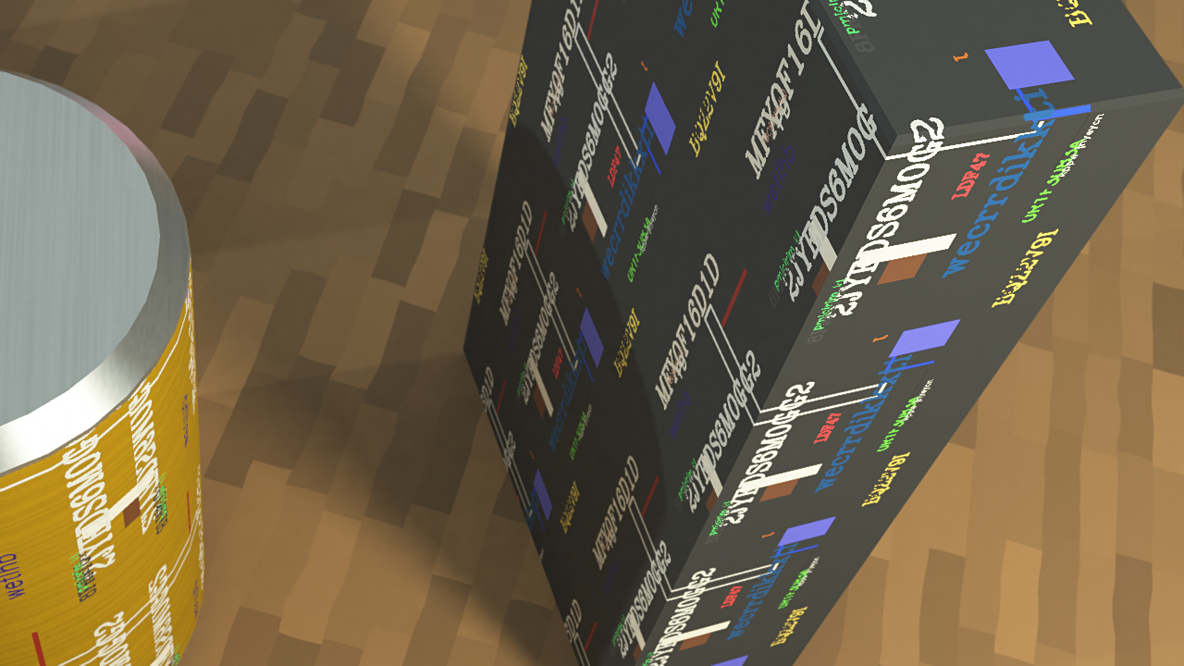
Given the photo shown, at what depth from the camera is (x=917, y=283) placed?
0.200 m

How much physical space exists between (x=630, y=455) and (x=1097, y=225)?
0.301 ft

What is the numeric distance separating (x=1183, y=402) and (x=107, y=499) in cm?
26.3

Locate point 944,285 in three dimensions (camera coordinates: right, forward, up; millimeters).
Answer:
(45, 203, 6)

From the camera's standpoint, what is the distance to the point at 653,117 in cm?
23.0

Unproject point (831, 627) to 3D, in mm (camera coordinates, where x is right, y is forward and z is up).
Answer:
(50, 332, -61)

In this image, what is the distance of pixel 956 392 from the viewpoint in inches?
9.17

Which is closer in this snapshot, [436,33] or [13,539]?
[13,539]

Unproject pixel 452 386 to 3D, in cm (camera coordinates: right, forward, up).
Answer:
(-3.0, 35.0, -1.2)

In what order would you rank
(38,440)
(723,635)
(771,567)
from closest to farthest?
(38,440) → (771,567) → (723,635)

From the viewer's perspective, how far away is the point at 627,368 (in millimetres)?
260

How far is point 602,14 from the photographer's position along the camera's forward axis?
0.791 ft

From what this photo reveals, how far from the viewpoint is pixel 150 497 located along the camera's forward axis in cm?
24.1

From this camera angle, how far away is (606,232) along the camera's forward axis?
0.843 feet

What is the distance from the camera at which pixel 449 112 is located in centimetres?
39.5

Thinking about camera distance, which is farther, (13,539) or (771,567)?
(771,567)

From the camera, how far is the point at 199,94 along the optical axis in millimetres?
384

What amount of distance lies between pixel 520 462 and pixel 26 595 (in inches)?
4.66

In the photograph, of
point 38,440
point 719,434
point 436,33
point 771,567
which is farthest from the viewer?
point 436,33

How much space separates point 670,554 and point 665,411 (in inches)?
1.01

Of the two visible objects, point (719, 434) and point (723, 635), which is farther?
point (723, 635)

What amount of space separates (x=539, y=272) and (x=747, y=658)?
0.274 feet

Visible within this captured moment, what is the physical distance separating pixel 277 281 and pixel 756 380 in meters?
0.171
